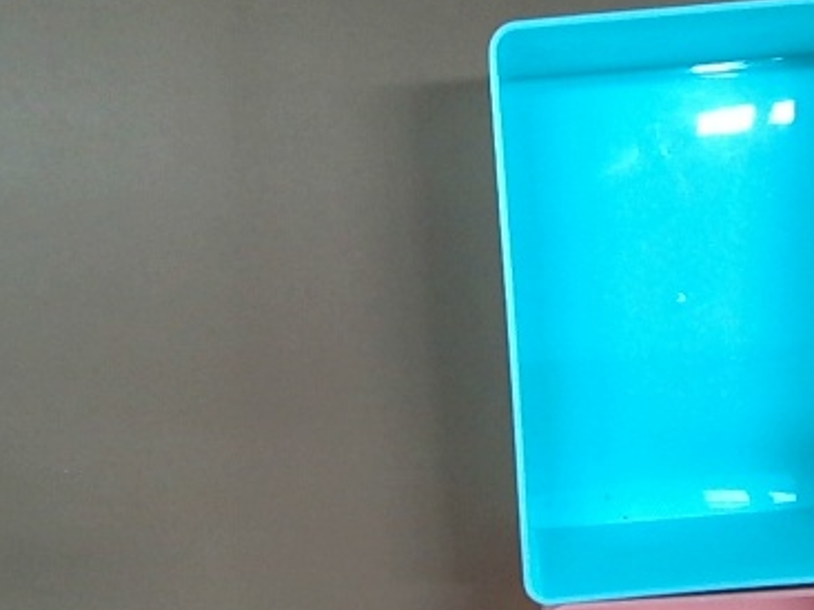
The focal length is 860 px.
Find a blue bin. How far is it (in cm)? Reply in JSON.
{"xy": [726, 171], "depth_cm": 55.2}
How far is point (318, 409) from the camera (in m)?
0.584
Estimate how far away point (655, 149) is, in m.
0.551
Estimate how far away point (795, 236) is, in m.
0.558
